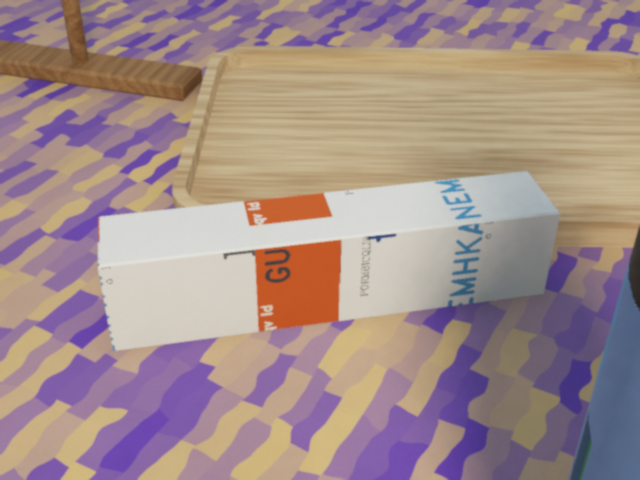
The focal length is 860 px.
- Determine whether the box at pixel column 322, row 257 is located at a distance greater than 6 in from the camera.
- Yes
- distance from camera to the surface at column 596, row 357? I need it in inches.
- 14 in
- I'd like the distance from the camera to the surface at column 74, row 348. I need it in inches.
- 14 in
- How far does the camera sit from the surface at column 158, row 384? I need it in inches.
- 14 in
